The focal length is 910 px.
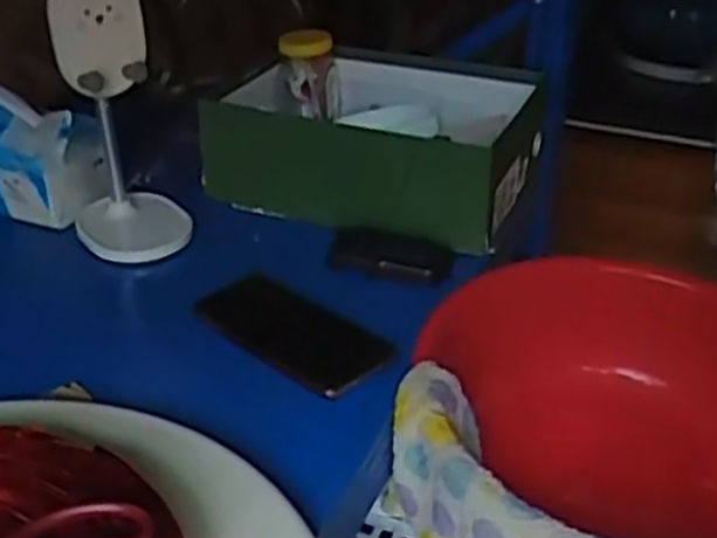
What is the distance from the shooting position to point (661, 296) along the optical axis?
2.511ft

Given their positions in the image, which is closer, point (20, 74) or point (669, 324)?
point (669, 324)

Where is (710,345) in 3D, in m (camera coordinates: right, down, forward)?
(0.303, 0.066, 0.780)

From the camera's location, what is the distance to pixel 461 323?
77.2 cm

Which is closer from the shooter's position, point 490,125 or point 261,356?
point 261,356

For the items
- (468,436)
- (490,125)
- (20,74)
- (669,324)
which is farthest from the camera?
(20,74)

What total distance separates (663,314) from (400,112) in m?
0.372

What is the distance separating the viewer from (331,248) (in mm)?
846

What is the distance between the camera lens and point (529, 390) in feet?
2.609

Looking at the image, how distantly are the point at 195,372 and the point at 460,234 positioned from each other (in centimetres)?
26.6

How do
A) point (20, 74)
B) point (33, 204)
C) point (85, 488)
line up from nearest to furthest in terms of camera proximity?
point (85, 488) → point (33, 204) → point (20, 74)

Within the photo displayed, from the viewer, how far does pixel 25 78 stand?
1.133 m

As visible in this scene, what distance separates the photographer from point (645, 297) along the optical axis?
0.768 metres

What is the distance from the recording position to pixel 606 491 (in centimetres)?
81.7

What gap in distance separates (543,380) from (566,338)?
44 millimetres

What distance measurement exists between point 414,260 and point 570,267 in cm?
13.3

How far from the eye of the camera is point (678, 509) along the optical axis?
0.818m

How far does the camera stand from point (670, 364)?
0.785m

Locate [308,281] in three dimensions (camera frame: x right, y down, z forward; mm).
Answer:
(-46, 11, 833)

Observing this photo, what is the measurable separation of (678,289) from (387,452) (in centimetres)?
29.8

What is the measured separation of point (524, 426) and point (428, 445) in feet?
0.675

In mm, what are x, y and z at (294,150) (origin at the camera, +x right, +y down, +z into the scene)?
(-59, -110, 840)

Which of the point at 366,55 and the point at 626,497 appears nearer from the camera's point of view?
the point at 626,497
